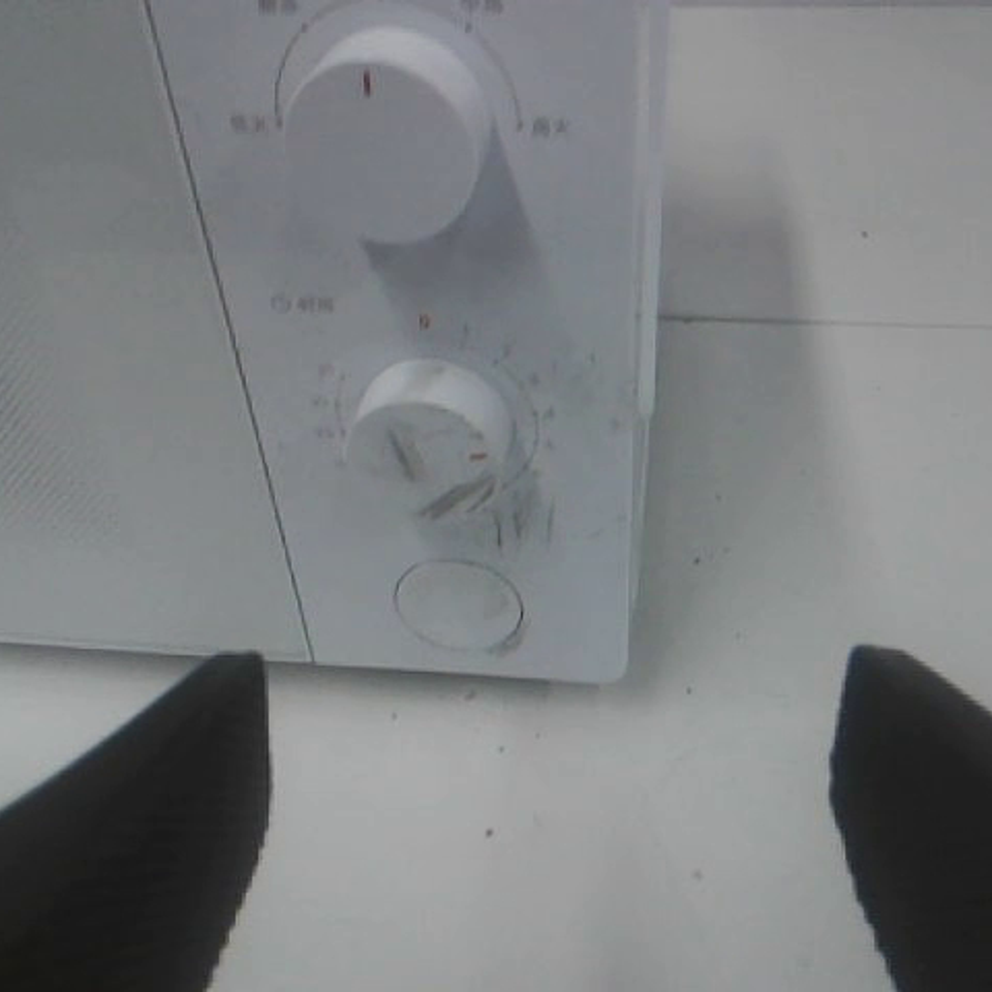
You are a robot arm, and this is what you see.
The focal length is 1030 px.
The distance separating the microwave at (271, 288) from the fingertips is 14.7 centimeters.
